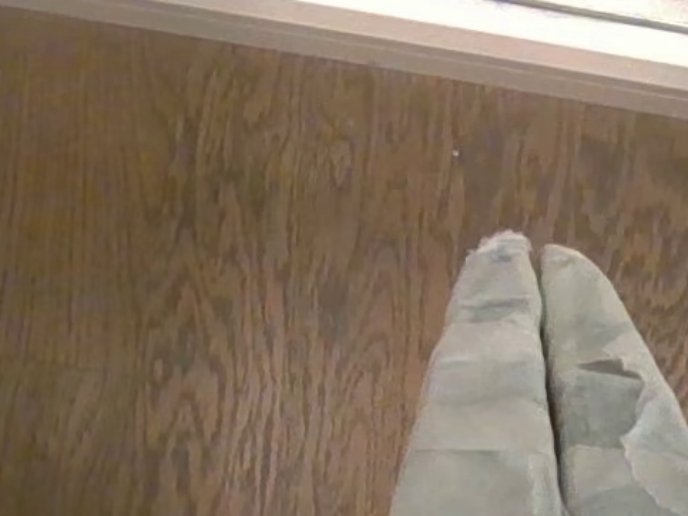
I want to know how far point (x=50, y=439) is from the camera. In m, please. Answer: It's roughly 0.587 m from the lens.
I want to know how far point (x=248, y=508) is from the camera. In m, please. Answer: It's roughly 0.575 m from the lens.
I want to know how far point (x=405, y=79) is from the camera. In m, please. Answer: It's roughly 0.590 m from the lens.
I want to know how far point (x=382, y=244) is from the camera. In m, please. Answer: It's roughly 0.583 m from the lens.
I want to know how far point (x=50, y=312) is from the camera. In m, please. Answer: It's roughly 0.593 m from the lens.
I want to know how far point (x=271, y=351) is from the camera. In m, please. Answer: It's roughly 0.582 m from the lens.
